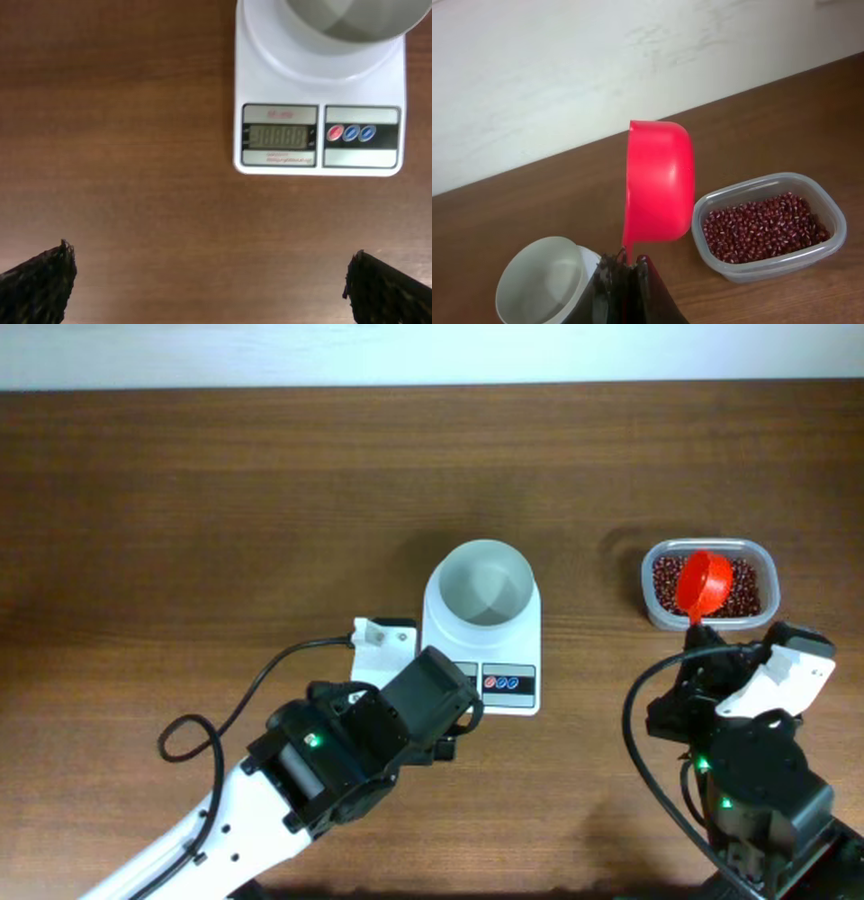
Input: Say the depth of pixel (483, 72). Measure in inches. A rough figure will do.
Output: 22
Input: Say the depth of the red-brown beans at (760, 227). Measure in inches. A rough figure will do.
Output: 15
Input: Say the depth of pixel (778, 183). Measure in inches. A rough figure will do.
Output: 16
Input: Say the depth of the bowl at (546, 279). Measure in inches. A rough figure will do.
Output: 16
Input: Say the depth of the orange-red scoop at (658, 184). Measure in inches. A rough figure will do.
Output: 4
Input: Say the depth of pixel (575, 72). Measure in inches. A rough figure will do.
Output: 23
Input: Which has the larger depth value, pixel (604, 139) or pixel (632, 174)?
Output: pixel (604, 139)
